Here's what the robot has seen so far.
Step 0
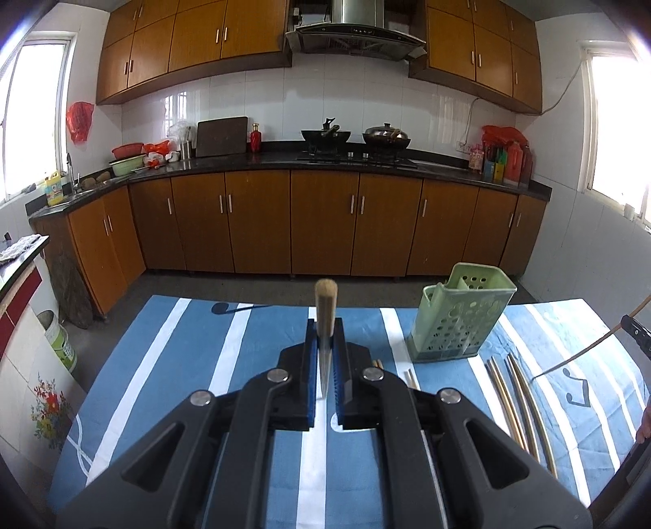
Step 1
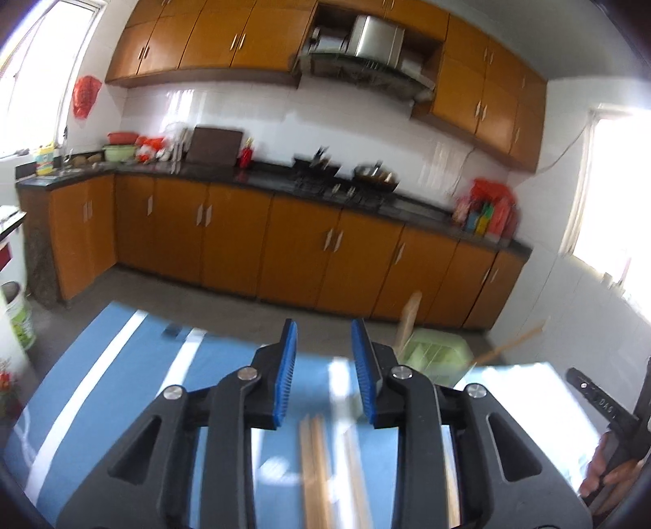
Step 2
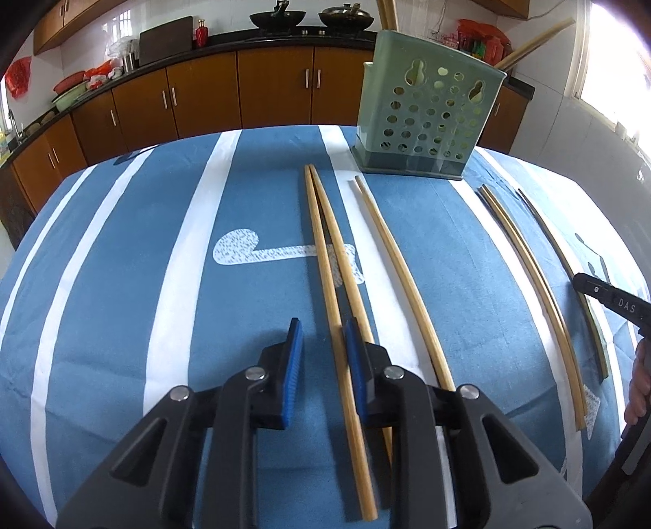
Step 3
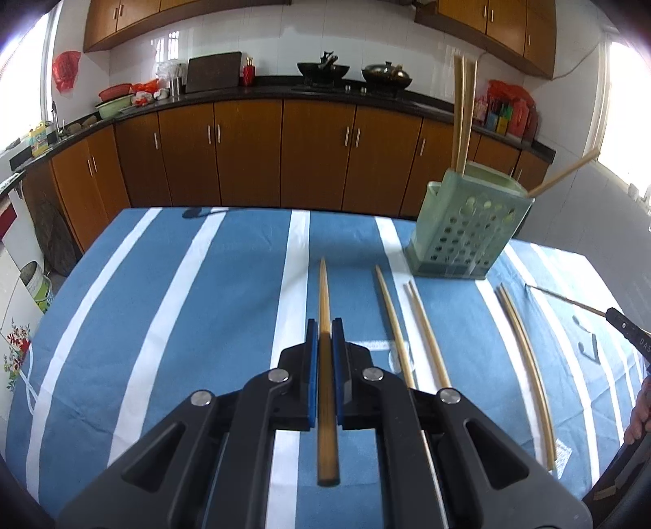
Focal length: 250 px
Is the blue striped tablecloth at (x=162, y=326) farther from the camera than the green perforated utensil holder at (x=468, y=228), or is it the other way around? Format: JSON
{"estimate": "green perforated utensil holder"}
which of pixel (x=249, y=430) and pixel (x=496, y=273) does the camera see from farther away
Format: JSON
{"estimate": "pixel (x=496, y=273)"}
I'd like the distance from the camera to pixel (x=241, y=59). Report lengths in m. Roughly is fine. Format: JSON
{"estimate_m": 1.3}
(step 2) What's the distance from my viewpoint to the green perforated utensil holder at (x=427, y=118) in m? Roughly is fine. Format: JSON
{"estimate_m": 0.2}
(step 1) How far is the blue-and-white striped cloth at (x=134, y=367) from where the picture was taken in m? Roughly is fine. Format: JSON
{"estimate_m": 0.3}
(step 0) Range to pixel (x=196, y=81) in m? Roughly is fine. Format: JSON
{"estimate_m": 1.4}
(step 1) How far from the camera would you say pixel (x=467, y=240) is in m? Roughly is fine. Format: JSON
{"estimate_m": 1.4}
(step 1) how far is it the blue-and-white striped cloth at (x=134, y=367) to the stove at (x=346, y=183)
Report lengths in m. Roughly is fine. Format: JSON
{"estimate_m": 1.6}
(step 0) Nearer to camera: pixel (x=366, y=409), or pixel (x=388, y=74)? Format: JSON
{"estimate": "pixel (x=366, y=409)"}
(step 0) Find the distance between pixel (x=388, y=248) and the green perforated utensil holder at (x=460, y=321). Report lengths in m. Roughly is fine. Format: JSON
{"estimate_m": 1.3}
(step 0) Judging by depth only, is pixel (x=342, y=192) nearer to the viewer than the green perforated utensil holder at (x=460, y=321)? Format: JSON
{"estimate": false}
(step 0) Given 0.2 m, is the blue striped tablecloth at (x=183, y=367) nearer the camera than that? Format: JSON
{"estimate": false}
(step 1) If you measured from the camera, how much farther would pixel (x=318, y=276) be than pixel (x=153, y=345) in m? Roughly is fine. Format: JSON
{"estimate_m": 1.2}
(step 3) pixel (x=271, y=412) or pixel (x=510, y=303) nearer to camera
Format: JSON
{"estimate": "pixel (x=271, y=412)"}
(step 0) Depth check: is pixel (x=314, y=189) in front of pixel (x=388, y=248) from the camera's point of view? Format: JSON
{"estimate": true}
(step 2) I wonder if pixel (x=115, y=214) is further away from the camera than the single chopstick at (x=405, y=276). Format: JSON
{"estimate": true}
